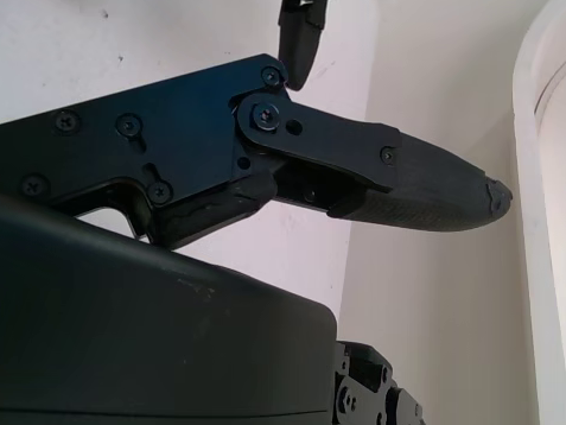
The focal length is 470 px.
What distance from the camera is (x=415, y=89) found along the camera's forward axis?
1.038 metres

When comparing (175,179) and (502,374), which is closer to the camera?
(175,179)

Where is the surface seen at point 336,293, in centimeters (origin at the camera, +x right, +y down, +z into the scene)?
(8.4, 12.6, 73.3)

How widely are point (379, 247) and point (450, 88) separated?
15.75 inches

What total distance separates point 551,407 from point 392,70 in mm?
771

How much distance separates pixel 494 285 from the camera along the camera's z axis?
798mm

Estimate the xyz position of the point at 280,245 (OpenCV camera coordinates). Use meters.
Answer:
(-0.002, 0.038, 0.548)

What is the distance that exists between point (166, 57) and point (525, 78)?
0.714 metres

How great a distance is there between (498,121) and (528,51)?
14.8 cm

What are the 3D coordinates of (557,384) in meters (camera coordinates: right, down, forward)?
(0.364, 0.227, 0.611)

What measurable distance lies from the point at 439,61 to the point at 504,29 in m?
0.157

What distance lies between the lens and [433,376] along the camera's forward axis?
782 millimetres

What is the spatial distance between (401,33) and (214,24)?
863 mm

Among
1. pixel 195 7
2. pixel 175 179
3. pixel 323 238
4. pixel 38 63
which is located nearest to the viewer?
pixel 175 179

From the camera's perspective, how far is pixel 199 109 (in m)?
0.083

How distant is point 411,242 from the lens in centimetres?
88.1

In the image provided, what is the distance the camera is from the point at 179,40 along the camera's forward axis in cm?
34.6

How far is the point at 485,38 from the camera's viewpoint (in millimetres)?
1021

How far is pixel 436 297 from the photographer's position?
82.7cm

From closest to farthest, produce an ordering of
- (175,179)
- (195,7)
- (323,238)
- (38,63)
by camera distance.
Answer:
1. (175,179)
2. (38,63)
3. (195,7)
4. (323,238)

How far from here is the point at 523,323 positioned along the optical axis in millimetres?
758

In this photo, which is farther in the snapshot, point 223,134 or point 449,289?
point 449,289

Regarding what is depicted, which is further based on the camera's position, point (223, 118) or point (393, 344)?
point (393, 344)
